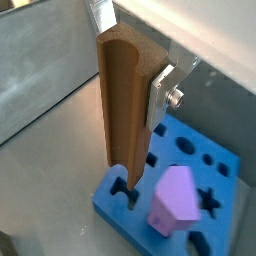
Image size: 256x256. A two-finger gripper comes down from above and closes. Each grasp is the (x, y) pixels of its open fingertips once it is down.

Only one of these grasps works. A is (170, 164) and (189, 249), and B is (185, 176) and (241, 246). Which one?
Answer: A

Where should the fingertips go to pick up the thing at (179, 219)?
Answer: [[150, 182], [197, 234]]

